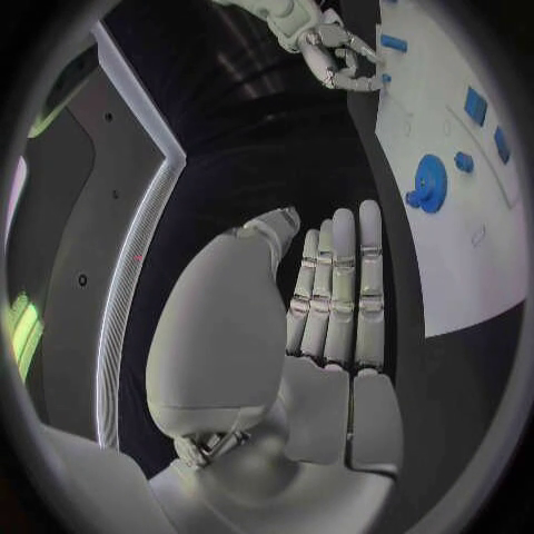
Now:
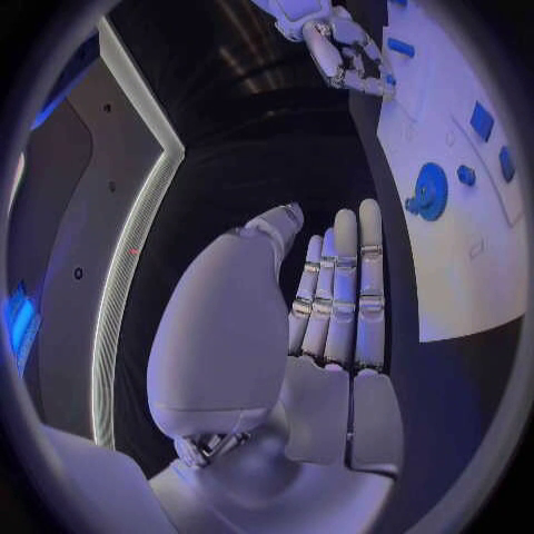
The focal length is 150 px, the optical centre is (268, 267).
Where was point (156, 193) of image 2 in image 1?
[158, 200]
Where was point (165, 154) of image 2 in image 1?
[166, 161]
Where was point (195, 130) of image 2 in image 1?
[195, 137]
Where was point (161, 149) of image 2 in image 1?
[163, 157]
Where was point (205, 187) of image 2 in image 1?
[206, 193]
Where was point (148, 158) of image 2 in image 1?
[150, 166]
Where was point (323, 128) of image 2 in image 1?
[322, 130]
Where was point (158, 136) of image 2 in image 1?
[159, 144]
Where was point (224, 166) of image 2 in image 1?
[225, 171]
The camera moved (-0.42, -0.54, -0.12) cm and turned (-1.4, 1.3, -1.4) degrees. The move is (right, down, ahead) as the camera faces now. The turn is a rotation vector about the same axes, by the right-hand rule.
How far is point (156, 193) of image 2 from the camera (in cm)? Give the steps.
Same point in image 1: (158, 200)
Lens distortion: too large to triangulate
Depth: about 125.0 cm
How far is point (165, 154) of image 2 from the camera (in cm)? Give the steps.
Same point in image 1: (166, 161)
Lens distortion: too large to triangulate
Depth: about 122.1 cm
